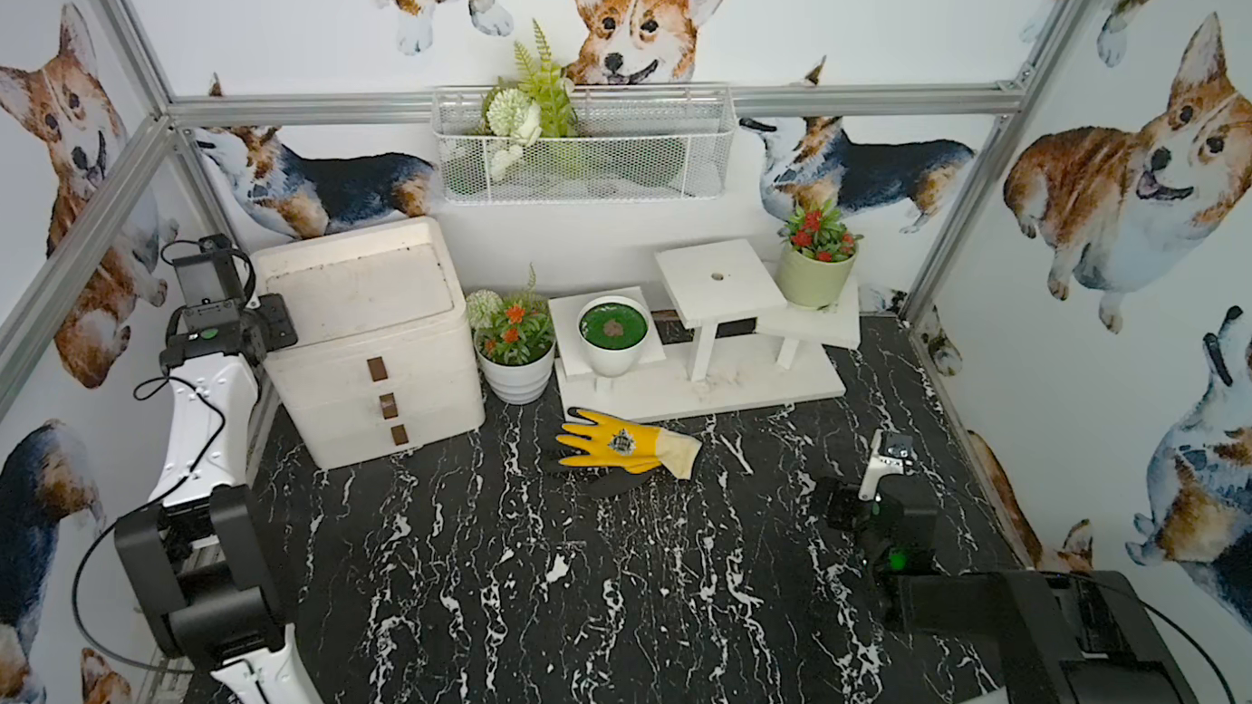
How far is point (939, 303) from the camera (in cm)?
122.2
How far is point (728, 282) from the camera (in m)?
0.976
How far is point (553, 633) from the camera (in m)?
0.880
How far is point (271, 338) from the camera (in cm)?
81.1
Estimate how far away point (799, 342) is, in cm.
109.9
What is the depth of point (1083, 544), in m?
0.890
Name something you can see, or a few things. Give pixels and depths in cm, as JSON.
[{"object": "green pot red flowers", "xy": [817, 252], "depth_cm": 97.3}, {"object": "white pot green moss", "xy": [614, 329], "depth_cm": 91.1}]
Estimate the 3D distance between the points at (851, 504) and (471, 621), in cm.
51.2
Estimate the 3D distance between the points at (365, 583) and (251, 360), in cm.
40.1
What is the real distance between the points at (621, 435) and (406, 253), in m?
0.426
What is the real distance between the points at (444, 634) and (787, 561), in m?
0.478
